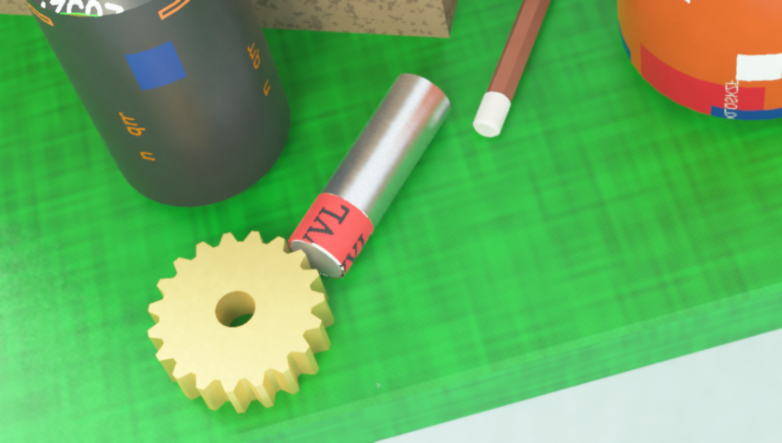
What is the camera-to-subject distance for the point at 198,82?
1.542 ft

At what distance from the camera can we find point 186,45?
0.46m

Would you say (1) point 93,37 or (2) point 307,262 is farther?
(2) point 307,262

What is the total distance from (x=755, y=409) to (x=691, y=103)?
2.153ft

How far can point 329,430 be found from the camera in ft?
1.61

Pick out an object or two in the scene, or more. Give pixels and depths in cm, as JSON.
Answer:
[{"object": "battery", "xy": [370, 174], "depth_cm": 50.0}]

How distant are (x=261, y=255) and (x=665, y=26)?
14.4cm

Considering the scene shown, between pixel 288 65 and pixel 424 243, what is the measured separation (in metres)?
0.09

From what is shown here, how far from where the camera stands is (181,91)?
47.0cm

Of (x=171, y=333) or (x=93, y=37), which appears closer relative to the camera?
(x=93, y=37)

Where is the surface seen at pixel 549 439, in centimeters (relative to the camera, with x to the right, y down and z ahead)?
(11.4, 15.7, 113.3)

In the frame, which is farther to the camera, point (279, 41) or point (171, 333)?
point (279, 41)

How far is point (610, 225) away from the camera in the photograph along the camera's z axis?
1.639 feet

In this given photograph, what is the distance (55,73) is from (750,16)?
251 millimetres

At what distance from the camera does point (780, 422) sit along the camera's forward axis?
1112 mm

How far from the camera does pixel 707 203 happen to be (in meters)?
0.50

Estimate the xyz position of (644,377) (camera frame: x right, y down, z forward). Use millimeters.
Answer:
(185, 113, 1146)

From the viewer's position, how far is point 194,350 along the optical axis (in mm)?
482
